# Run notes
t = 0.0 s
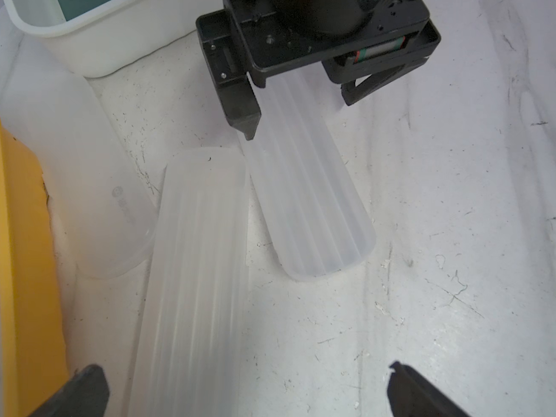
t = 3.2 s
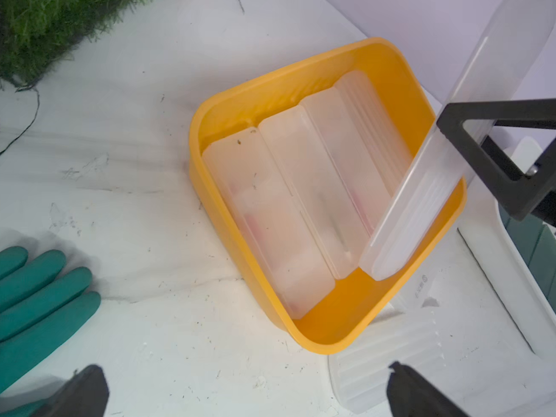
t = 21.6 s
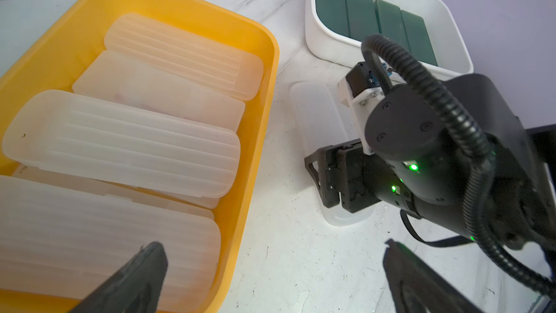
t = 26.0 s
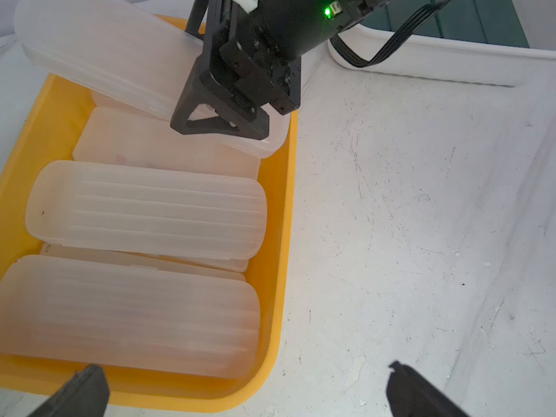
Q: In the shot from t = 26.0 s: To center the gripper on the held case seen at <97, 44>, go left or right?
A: left
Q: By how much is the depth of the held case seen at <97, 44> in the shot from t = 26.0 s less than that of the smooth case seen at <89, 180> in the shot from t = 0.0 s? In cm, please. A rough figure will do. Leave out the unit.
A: 5
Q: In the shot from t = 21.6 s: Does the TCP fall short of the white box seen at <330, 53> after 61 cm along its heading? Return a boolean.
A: False
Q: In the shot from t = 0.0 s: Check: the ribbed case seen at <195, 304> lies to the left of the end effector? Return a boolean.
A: True
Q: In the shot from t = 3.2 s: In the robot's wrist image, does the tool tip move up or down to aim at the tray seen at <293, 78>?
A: up
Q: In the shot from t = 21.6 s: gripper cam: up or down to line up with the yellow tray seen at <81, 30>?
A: up
